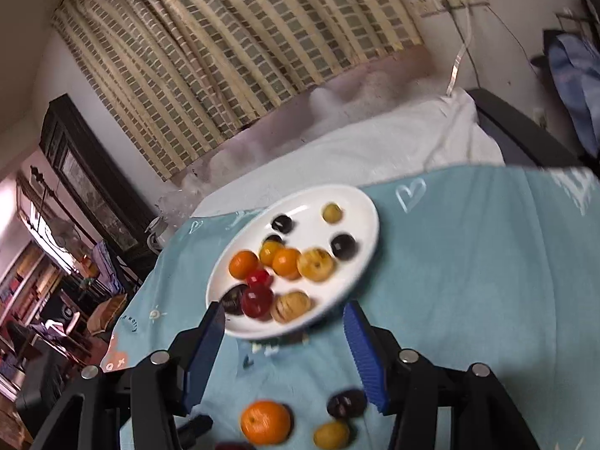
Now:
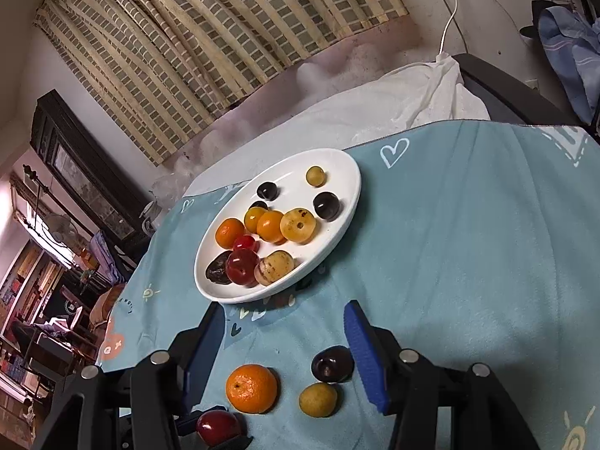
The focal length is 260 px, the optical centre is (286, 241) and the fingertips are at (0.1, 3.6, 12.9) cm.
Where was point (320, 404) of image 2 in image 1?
[333, 439]
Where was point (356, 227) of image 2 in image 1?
[372, 269]
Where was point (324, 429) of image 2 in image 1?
out of view
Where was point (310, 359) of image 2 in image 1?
[324, 396]
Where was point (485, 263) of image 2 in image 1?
[495, 313]
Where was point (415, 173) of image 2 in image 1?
[431, 218]
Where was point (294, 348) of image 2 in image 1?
[308, 385]
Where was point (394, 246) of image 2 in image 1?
[409, 292]
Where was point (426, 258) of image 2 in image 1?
[440, 306]
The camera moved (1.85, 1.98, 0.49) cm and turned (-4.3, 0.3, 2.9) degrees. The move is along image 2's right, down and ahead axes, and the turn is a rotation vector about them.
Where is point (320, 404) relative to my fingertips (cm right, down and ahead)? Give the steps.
Match in image 1: (333, 439)
Lens distortion: too large to triangulate
Estimated depth ≈ 15.2 cm
Right of the camera ≈ 2.4 cm
Down from the camera ≈ 11.2 cm
From the fingertips = (right, down, depth) - fingertips = (2.4, 11.2, 15.2) - (0.1, 3.6, 12.9) = (2.3, 7.6, 2.3) cm
Would the fingertips close on that exact spot? no
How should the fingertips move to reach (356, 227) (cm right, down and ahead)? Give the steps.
Match in image 1: (372, 269)
Lens distortion: too large to triangulate
Estimated depth ≈ 26.1 cm
Right of the camera ≈ 7.3 cm
Down from the camera ≈ -1.4 cm
From the fingertips = (right, down, depth) - fingertips = (7.3, -1.4, 26.1) - (0.1, 3.6, 12.9) = (7.2, -5.0, 13.2) cm
Would the fingertips close on that exact spot? no
